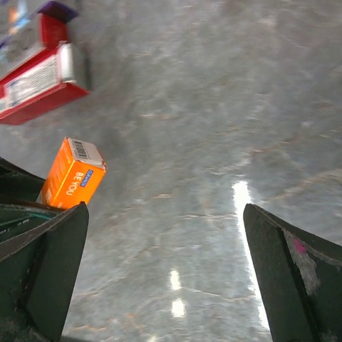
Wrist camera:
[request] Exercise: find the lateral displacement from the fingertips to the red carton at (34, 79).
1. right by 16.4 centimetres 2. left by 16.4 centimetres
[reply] 2. left by 16.4 centimetres
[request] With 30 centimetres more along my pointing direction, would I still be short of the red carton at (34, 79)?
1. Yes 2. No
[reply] 2. No
